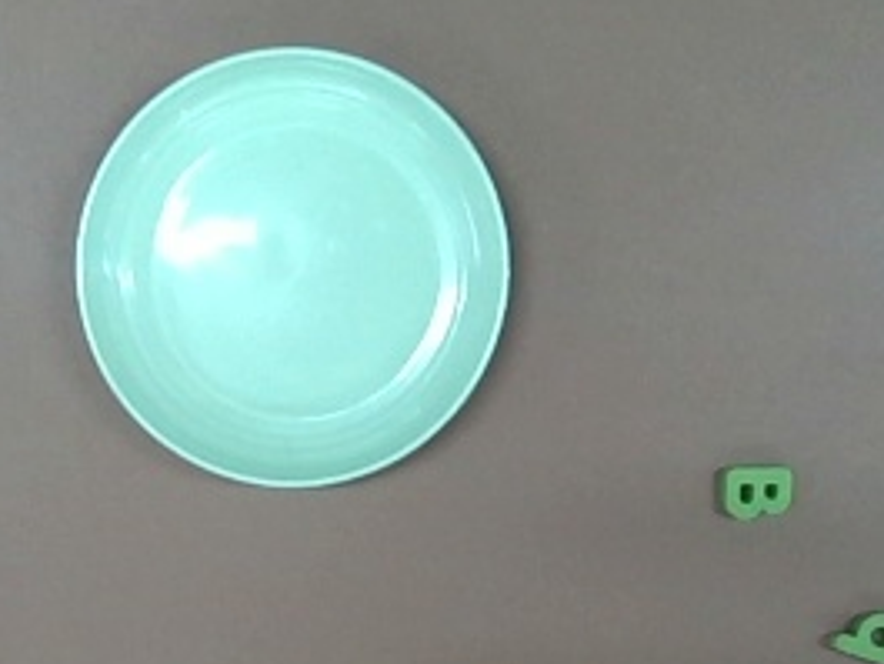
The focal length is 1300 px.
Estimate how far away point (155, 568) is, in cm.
64.2
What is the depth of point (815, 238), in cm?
60.7
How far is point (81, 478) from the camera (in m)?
0.637
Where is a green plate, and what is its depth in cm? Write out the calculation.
Location: (295, 268)
Endpoints: (291, 48), (291, 488)
Size in the image = 488 - 48 = 440 px
Actual size ≈ 20.1 cm
Depth = focal length × actual size / size in the image = 1300 × 20.1 / 440 = 59.4 cm
